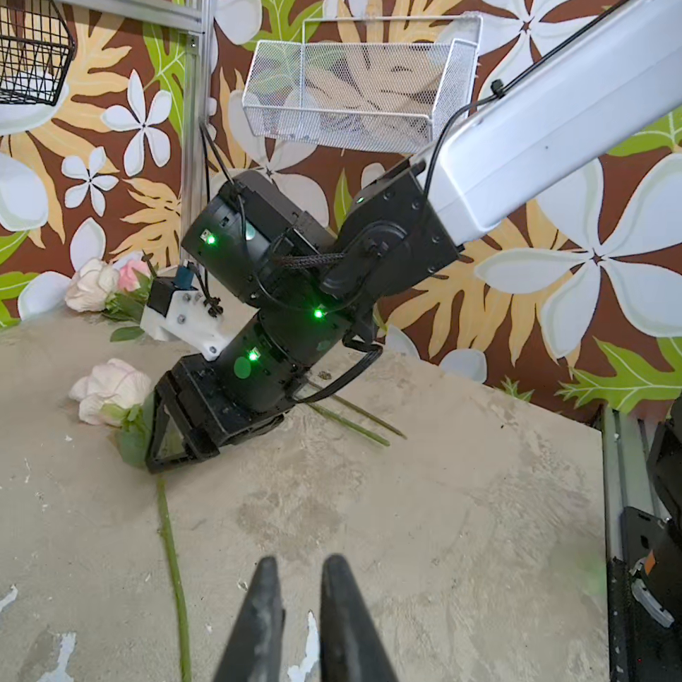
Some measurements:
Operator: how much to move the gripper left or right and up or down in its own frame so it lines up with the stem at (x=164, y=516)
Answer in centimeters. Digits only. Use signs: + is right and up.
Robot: [-11.3, -23.1]
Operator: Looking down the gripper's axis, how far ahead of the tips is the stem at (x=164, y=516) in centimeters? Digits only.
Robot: 22.1
